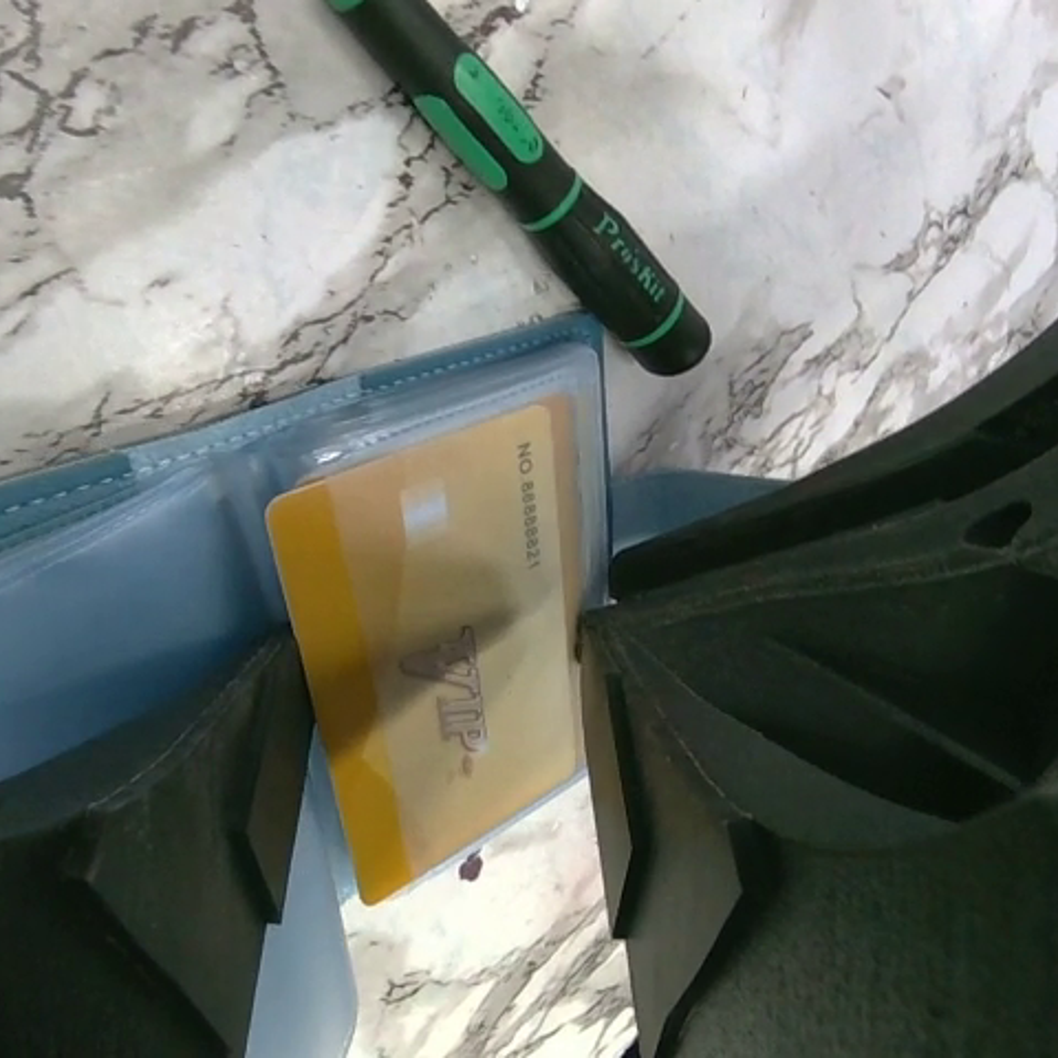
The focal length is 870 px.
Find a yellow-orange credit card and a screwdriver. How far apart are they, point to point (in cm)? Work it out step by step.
Yellow-orange credit card: pixel (428, 560), depth: about 14.5 cm
Screwdriver: pixel (596, 252), depth: about 15.9 cm
Gap in the image plane: about 6.4 cm
Depth gap = 15.9 - 14.5 = 1.4 cm
Distance = sqrt(gap in the image plane^2 + depth gap^2) = sqrt(6.4^2 + 1.4^2) = 6.6 cm
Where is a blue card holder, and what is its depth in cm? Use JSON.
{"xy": [135, 523], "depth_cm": 12.5}
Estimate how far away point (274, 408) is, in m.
0.14
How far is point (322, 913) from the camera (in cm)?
16.8
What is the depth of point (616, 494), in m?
0.20
